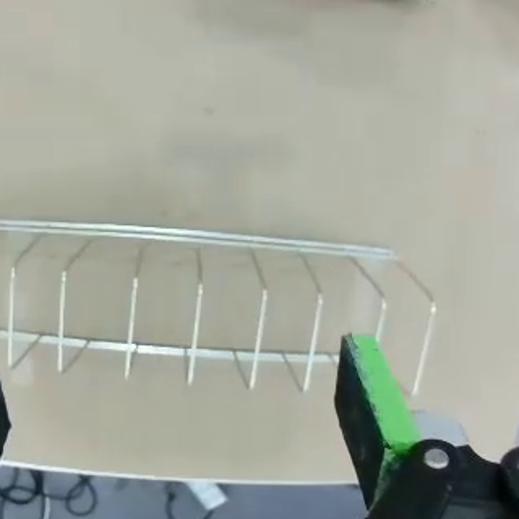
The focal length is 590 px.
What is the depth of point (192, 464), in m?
0.46
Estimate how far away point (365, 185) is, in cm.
42.0
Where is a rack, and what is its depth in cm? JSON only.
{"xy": [192, 299], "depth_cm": 43.3}
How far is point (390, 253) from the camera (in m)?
0.42
